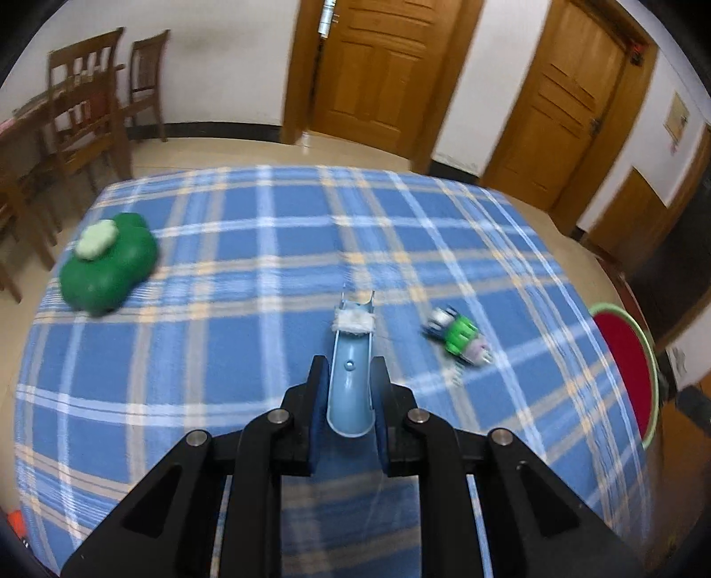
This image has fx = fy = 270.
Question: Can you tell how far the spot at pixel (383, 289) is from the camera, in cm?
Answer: 19.3 centimetres

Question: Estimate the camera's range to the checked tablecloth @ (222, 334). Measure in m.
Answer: 0.149 metres

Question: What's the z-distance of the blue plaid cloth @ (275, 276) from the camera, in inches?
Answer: 7.2 inches

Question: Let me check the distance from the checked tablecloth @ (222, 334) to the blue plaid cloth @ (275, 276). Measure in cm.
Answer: 5.5 centimetres

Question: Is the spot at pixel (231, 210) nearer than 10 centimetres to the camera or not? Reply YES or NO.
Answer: NO

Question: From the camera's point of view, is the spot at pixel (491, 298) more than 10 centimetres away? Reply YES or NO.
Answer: YES

